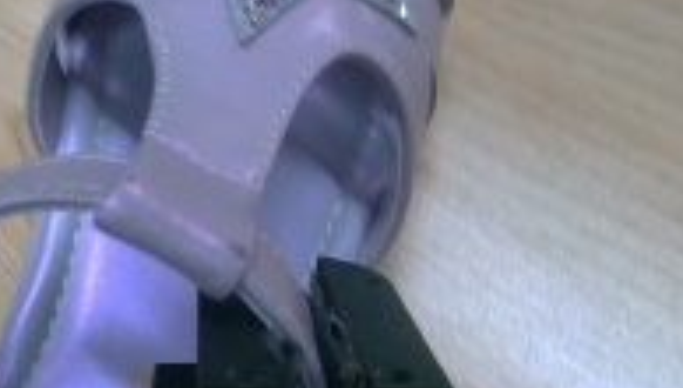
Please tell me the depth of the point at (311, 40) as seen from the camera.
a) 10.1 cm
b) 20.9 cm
a) 10.1 cm
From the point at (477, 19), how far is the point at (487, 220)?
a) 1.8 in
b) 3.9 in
a) 1.8 in
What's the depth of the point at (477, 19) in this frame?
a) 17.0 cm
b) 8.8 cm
a) 17.0 cm
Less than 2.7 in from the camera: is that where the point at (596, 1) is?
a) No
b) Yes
a) No
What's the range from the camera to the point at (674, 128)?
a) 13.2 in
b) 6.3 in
b) 6.3 in
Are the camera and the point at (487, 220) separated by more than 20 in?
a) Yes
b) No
b) No
